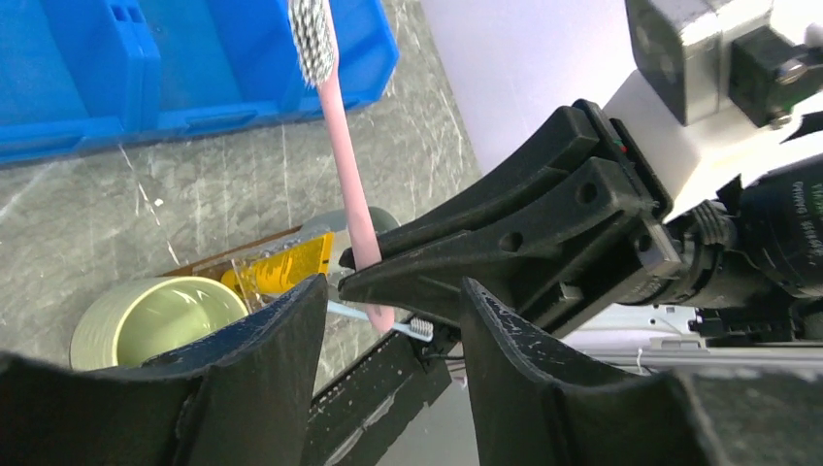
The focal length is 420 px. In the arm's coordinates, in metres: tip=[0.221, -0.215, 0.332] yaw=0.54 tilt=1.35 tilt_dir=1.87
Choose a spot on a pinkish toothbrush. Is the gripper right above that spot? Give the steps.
Pinkish toothbrush: at (367, 252)
Spot straight below the gripper: (136, 339)
Gap right in the image ≈ 0.008 m
Gap up in the image ≈ 0.020 m
Image right, in the arm's axes = (cos(yaw), sin(yaw)) = (cos(0.54), sin(0.54)) = (0.858, 0.514)
Image up, in the arm's axes = (-sin(yaw), cos(yaw)) = (-0.514, 0.858)
Move = gap right × image right + gap up × image up = 0.008 × (0.858, 0.514) + 0.020 × (-0.514, 0.858) = (-0.003, 0.021) m
Target = tip + move = (0.221, -0.215) + (-0.003, 0.021) = (0.218, -0.194) m
Length of the move = √((-0.003)² + 0.021²) = 0.021 m
Lined up (within 0.02 m)? 0.021 ≥ 0.02, so no
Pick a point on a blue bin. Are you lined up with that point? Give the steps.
Blue bin: at (127, 72)
Spot straight below the gripper: (136, 339)
Gap right in the image ≈ -0.066 m
Gap up in the image ≈ 0.177 m
Image right, in the arm's axes = (cos(yaw), sin(yaw)) = (cos(0.54), sin(0.54)) = (0.858, 0.514)
Image up, in the arm's axes = (-sin(yaw), cos(yaw)) = (-0.514, 0.858)
Move = gap right × image right + gap up × image up = -0.066 × (0.858, 0.514) + 0.177 × (-0.514, 0.858) = (-0.148, 0.118) m
Target = tip + move = (0.221, -0.215) + (-0.148, 0.118) = (0.073, -0.097) m
Length of the move = √((-0.148)² + 0.118²) = 0.189 m
Lined up (within 0.02 m)? 0.189 ≥ 0.02, so no
